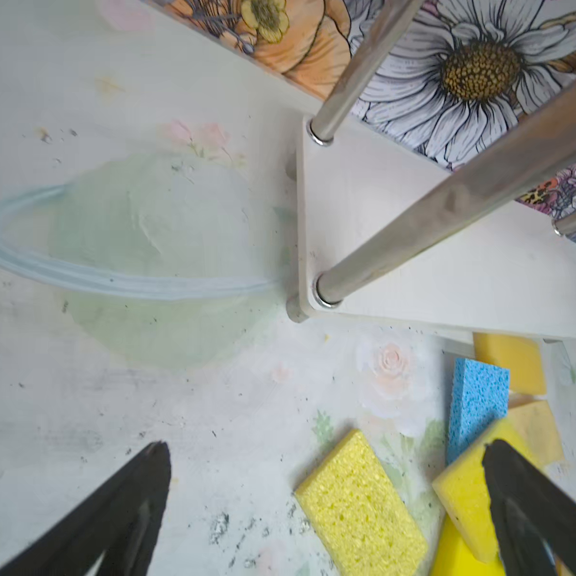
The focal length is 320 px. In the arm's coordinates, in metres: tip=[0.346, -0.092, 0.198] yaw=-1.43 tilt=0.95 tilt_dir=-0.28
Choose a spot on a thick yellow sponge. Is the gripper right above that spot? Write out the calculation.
Thick yellow sponge: at (364, 524)
Where the gripper would land: (206, 430)
Error right in the picture ≈ 0.136 m
Error up in the picture ≈ -0.073 m
Picture right, in the arm's axes = (cos(yaw), sin(yaw)) = (cos(-1.43), sin(-1.43)) = (0.140, -0.990)
Picture up, in the arm's axes = (-sin(yaw), cos(yaw)) = (0.990, 0.140)
Move = error right · picture right + error up · picture up = 0.136 · (0.140, -0.990) + (-0.073) · (0.990, 0.140) = (-0.053, -0.145) m
Goal = tip + move = (0.346, -0.092) + (-0.053, -0.145) = (0.293, -0.237) m
Length of the move = √((-0.053)² + (-0.145)²) = 0.154 m
Lined up (within 0.02 m)? 0.154 ≥ 0.02, so no
